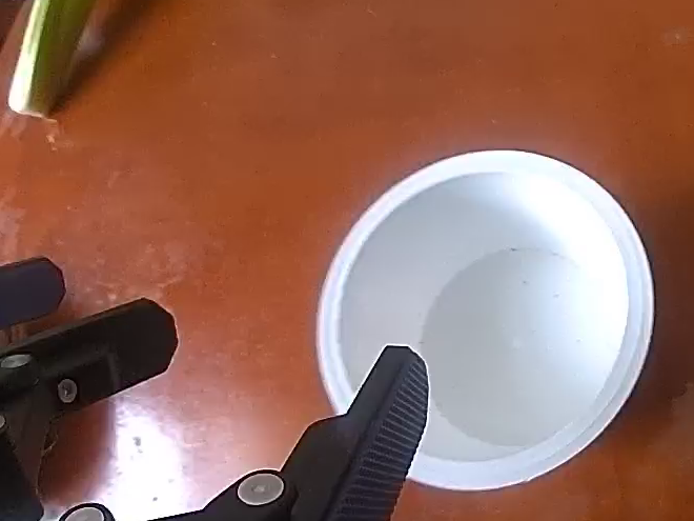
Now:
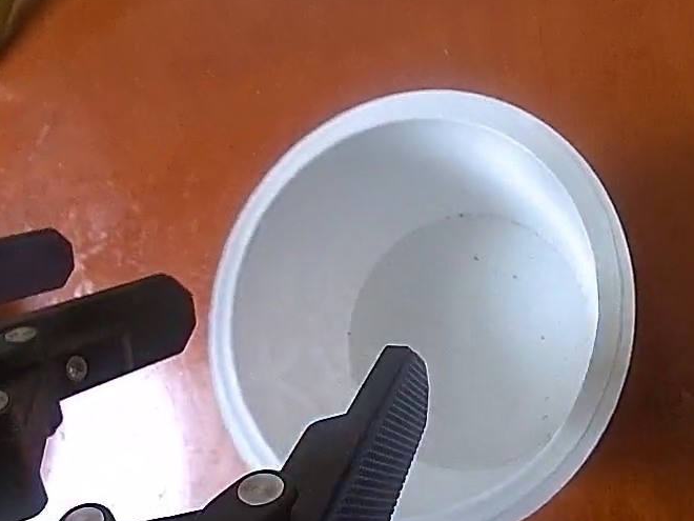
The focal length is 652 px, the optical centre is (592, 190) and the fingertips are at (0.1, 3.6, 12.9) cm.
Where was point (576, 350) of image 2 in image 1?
[605, 349]
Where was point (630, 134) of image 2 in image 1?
[644, 186]
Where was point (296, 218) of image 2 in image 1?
[378, 256]
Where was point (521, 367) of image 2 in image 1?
[559, 363]
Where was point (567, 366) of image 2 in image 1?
[597, 361]
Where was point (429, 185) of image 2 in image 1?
[485, 227]
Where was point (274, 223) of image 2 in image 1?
[364, 261]
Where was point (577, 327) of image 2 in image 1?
[607, 332]
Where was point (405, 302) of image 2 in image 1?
[466, 316]
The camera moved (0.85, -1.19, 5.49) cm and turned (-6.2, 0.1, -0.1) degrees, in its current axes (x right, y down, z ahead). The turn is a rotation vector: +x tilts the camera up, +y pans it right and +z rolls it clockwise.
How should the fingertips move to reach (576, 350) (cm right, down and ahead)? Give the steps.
Same point in image 1: (605, 349)
Lens distortion: small
With the camera's turn undone = (605, 349) rotated by (6.2, -0.1, 0.1) degrees = (603, 276)
Disparity in y = 276 − 350 = -74 px
Pixels from centre = 276 − 190 = 86 px
Depth = (focal length × move down − pixels from centre × move ahead) / disparity = (652 × (-1.19) − 86 × 5.49) / (-74) = (-775.88 − 472.14) / (-74) = -1248.02 / (-74) = 16.9 cm
Right of the camera = (x − centre x) × depth / focal length = (576 − 592) × 16.9 / 652 = -0.4 cm
Down from the camera = (y − centre y) × depth / focal length = (350 − 190) × 16.9 / 652 = 4.1 cm
Offset = (right, down, depth) − fingertips = (-0.4, 4.1, 16.9) − (0.1, 3.6, 12.9) = (-0.5, 0.5, 4.0) cm
Is that point where the fingertips would close? no
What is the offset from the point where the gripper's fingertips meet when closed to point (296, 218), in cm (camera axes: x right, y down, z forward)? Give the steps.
Same point in image 1: (378, 256)
Lens distortion: too large to triangulate
Estimated depth ≈ 16.0 cm
Right of the camera ≈ -7.9 cm
Down from the camera ≈ 0.7 cm
Offset = (right, down, depth) − fingertips = (-7.9, 0.7, 16.0) − (0.1, 3.6, 12.9) = (-8.0, -2.9, 3.1) cm
Is that point where the fingertips would close? no
